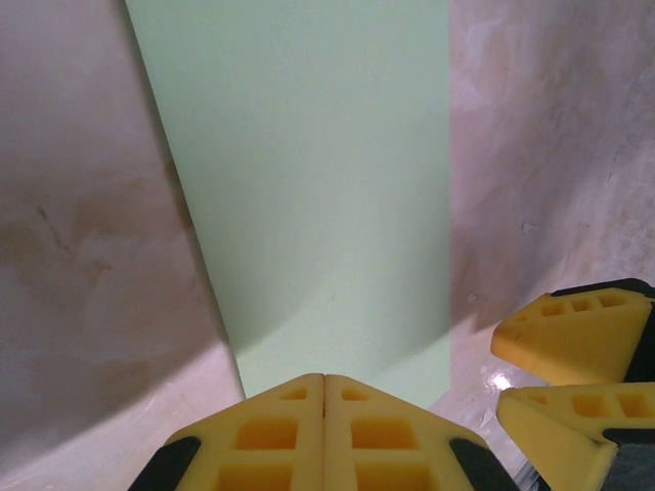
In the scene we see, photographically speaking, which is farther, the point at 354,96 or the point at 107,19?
the point at 354,96

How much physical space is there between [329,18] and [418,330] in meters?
0.116

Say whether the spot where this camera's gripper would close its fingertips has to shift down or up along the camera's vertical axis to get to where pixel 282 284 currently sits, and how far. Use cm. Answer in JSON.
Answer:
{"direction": "up", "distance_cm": 2.4}

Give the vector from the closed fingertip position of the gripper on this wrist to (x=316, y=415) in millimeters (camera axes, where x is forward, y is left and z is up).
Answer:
(-22, 2, 4)

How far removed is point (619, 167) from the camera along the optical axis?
274mm

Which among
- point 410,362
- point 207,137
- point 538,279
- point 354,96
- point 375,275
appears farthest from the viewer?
point 538,279

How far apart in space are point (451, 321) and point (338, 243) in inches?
3.35

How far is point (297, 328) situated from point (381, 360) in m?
0.047

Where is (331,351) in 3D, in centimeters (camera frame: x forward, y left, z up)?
(13.2, -0.3, -3.3)

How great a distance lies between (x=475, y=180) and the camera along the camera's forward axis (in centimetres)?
16.1

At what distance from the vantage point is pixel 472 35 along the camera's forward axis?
0.136 metres

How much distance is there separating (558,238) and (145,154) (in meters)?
0.234

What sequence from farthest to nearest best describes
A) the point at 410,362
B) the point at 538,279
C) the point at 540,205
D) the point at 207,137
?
the point at 538,279 → the point at 540,205 → the point at 410,362 → the point at 207,137

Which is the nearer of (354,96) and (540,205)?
(354,96)

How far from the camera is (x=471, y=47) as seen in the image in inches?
5.39

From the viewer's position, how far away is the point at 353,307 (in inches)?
5.25

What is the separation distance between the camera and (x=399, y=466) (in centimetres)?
5.9

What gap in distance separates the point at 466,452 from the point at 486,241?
0.134 m

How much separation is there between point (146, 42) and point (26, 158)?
3.0cm

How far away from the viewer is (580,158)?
225 mm

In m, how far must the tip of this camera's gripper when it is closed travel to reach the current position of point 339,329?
0.039

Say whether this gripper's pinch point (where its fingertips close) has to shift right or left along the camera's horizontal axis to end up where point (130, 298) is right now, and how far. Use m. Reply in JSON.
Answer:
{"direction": "left", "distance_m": 0.042}

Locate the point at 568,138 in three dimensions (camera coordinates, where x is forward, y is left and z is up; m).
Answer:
(0.208, -0.129, 0.058)

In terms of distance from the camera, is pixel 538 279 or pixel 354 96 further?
pixel 538 279

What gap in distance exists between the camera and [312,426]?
68 millimetres

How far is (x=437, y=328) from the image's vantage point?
0.172 metres

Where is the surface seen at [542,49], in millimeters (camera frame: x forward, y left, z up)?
(168, -94, 84)
